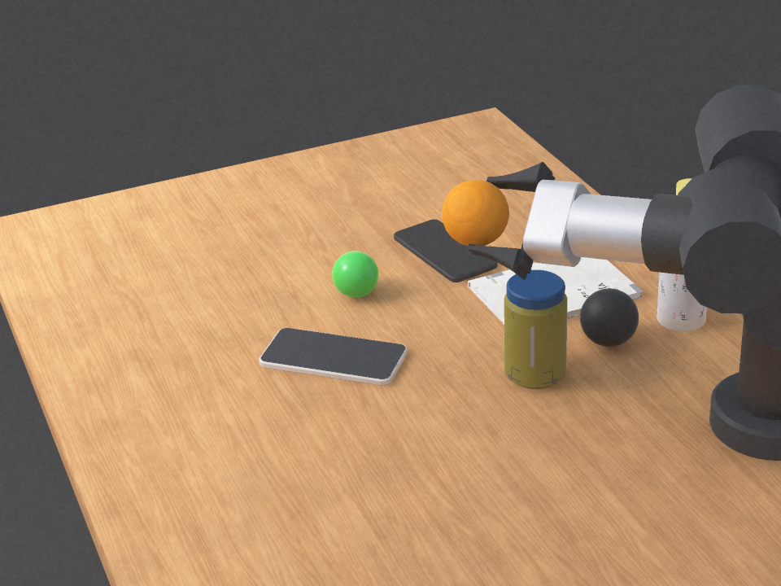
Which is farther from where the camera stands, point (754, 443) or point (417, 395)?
point (417, 395)

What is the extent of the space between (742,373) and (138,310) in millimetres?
736

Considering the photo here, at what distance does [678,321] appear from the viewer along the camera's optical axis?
5.764ft

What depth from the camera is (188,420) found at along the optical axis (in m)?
1.66

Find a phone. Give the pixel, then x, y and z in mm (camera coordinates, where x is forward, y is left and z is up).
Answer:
(442,251), at (1929, -67, 52)

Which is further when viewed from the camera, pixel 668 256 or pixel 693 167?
pixel 693 167

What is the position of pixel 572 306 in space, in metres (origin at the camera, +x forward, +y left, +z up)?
(1.803, -0.216, -0.016)

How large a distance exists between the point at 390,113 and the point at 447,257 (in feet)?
6.78

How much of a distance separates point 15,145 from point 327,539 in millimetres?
2634

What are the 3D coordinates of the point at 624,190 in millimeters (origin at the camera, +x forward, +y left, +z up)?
(3520, -542, 239)

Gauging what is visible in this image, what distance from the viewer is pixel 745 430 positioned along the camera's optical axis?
1.54 m

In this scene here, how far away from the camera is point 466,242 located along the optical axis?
147.3 centimetres

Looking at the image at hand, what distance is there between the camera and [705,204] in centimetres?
133.5

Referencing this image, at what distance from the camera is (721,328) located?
176.4cm

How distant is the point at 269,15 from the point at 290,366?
301.6 cm

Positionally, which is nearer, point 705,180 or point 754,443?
point 705,180

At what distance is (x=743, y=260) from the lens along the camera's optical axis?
51.62 inches

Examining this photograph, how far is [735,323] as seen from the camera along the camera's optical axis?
1.77 m
